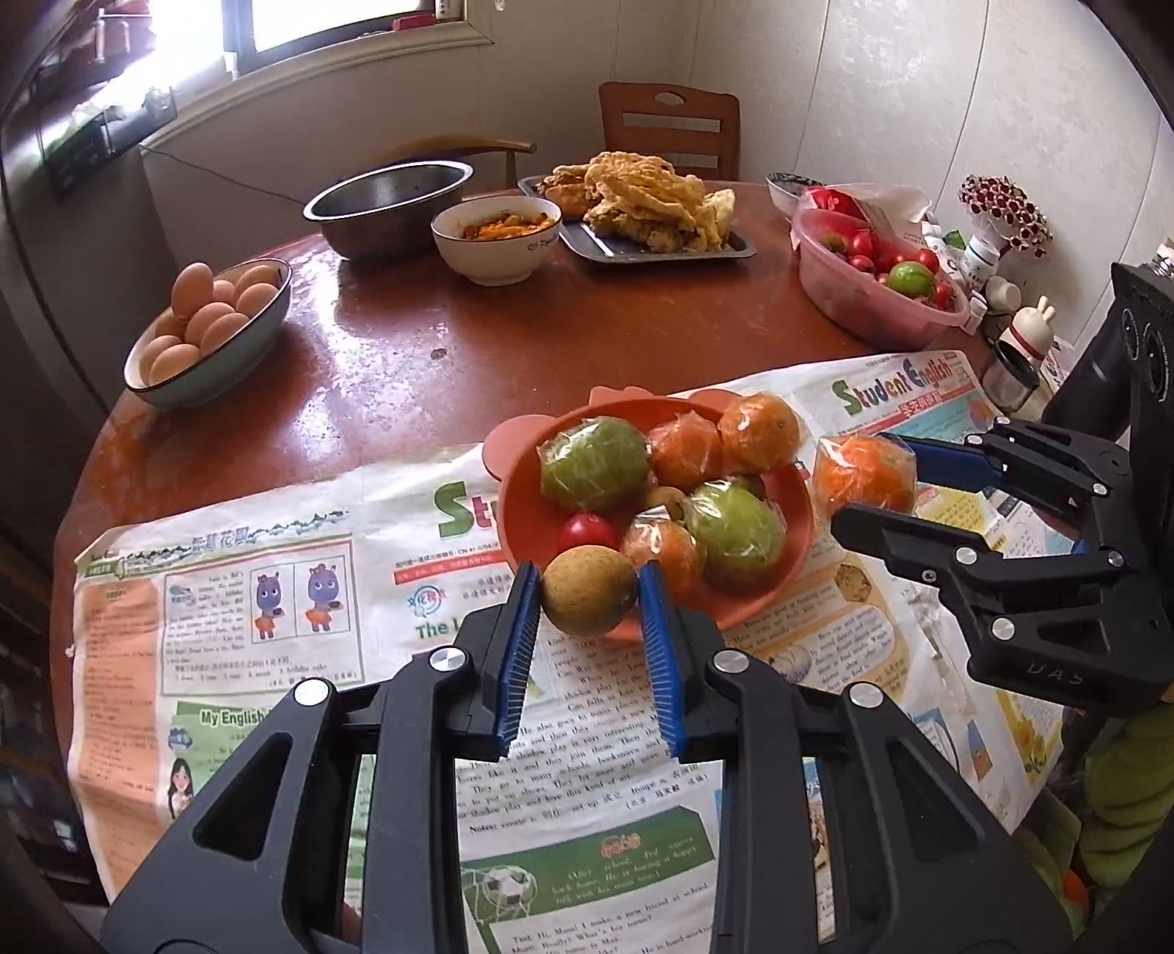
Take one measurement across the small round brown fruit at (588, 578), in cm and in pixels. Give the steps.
Actual size ≈ 2.5 cm
Opposite edges: (588, 545), (588, 636)
Size in the image = 636 - 545 = 91 px
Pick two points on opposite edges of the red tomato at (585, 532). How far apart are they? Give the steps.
Actual size ≈ 2.5 cm
Opposite edges: (559, 534), (616, 530)
Size in the image = sqrt((616 - 559)^2 + (534 - 530)^2) = 57 px
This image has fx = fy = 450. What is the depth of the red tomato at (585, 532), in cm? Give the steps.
Distance = focal length * actual size / size in the image = 450 * 2.5 / 57 = 19.7 cm
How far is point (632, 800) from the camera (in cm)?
15.1
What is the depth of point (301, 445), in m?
0.254
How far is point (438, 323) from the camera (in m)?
0.336
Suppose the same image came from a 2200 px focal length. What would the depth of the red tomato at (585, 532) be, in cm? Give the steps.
Distance = focal length * actual size / size in the image = 2200 * 2.5 / 57 = 96.5 cm
